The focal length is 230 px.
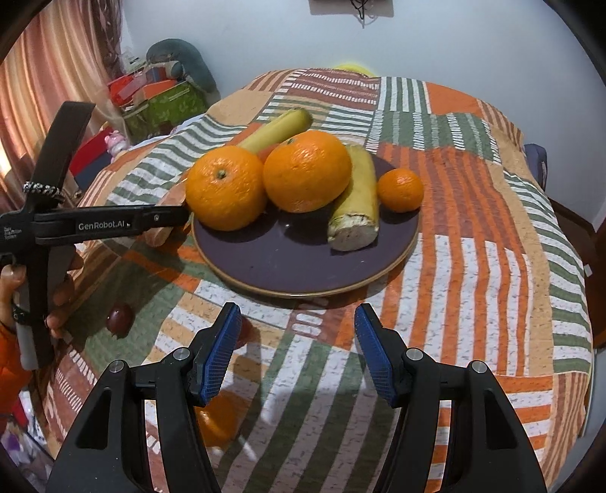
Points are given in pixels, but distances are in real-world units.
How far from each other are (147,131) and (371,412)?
1662mm

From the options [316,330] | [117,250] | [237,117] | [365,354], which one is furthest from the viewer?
[237,117]

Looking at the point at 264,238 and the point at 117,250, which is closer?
the point at 264,238

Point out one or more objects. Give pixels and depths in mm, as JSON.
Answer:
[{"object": "small mandarin", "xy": [400, 190], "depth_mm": 153}, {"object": "small dark red fruit", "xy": [120, 319], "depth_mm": 137}]

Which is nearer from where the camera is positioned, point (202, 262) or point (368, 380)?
point (368, 380)

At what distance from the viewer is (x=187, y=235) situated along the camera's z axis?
201mm

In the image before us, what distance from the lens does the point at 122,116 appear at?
3.489 ft

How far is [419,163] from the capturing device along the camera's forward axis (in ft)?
0.83

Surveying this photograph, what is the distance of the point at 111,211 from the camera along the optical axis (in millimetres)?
114

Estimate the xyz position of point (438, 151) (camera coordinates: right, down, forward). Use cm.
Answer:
(19.4, -13.7, 25.7)

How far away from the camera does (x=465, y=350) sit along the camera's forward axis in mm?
113

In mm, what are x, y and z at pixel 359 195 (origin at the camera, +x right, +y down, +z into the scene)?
(43, -38, 155)

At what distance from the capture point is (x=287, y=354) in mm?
129

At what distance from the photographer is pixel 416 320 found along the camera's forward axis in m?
0.13

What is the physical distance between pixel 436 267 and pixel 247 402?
0.15m

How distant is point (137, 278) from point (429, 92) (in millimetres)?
566

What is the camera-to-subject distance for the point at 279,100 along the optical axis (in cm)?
38.2

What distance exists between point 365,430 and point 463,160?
31.9 centimetres
